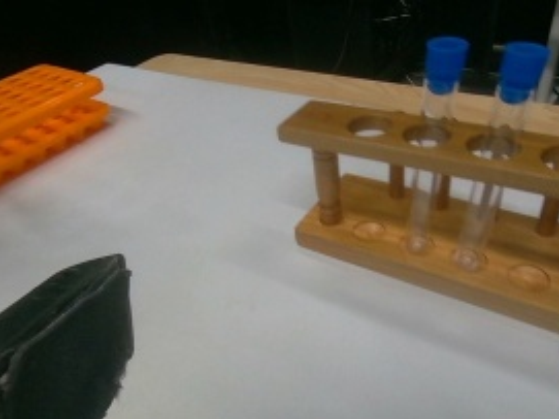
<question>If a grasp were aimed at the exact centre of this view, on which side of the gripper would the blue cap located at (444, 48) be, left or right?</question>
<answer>right</answer>
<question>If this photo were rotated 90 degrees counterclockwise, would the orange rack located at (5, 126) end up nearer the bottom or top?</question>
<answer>bottom</answer>
